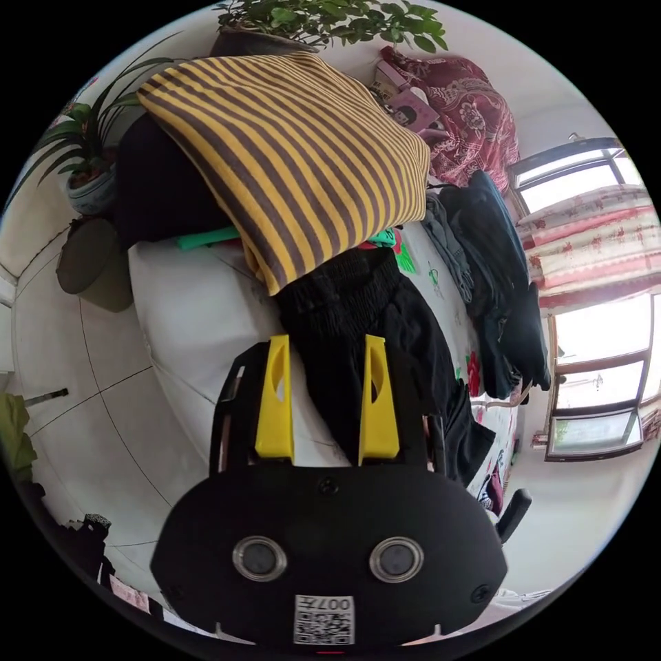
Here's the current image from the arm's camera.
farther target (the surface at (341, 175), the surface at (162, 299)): The surface at (162, 299)
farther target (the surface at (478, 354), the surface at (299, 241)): The surface at (478, 354)
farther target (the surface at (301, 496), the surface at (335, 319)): The surface at (335, 319)
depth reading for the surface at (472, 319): 58.3 cm
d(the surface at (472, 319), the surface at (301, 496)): 74.8 cm
